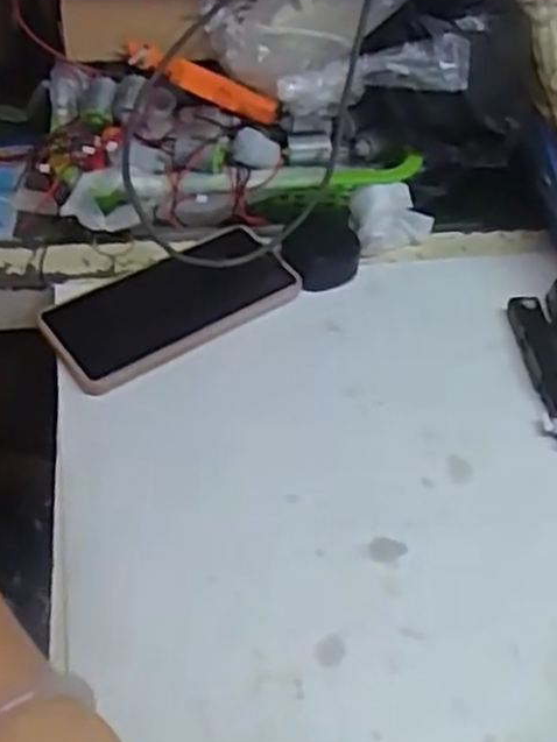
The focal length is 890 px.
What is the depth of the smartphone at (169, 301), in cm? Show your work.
Opposite edges: (60, 360), (278, 258)
Actual size across the view ≈ 16.4 cm
Size in the image = sqrt((278 - 60)^2 + (360 - 258)^2) = 241 px
Distance from the camera = focal length * actual size / size in the image = 890 * 16.4 / 241 = 60.6 cm
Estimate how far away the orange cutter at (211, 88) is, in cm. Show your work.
Opposite edges: (124, 47), (276, 118)
Actual size across the view ≈ 12.5 cm
Size in the image = sqrt((276 - 124)^2 + (118 - 47)^2) = 168 px
Distance from the camera = focal length * actual size / size in the image = 890 * 12.5 / 168 = 66.2 cm
